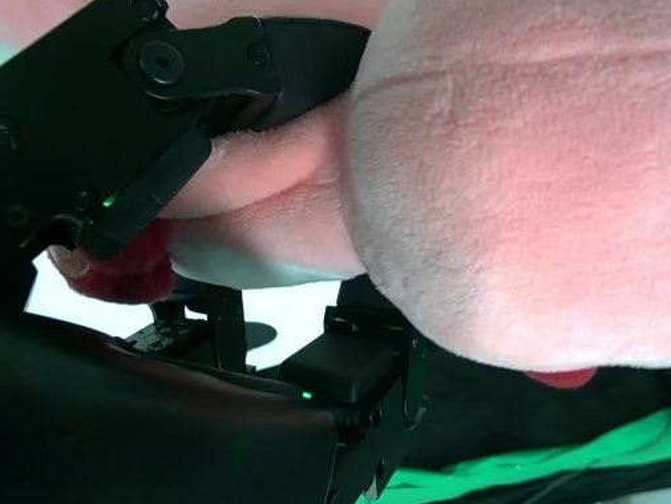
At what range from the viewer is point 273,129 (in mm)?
86

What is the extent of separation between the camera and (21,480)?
0.05 meters

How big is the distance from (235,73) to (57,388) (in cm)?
4.8

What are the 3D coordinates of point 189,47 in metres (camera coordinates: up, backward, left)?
(0.028, -0.074, 0.020)

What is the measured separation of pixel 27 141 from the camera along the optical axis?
0.07 meters

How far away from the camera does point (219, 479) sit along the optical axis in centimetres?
6.5

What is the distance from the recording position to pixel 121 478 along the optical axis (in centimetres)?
5.7

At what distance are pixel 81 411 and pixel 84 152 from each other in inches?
1.28

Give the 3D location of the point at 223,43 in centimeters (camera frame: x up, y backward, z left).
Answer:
(3.0, -7.6, 1.6)

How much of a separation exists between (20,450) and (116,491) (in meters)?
0.01

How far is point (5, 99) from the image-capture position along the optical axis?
0.07m

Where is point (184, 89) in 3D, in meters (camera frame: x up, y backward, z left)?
(0.022, -0.073, 0.021)

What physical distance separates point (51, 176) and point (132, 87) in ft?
0.05

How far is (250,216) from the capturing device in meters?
0.09

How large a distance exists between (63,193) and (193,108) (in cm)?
2.1

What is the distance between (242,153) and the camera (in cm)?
8.4

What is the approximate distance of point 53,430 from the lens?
5.4cm
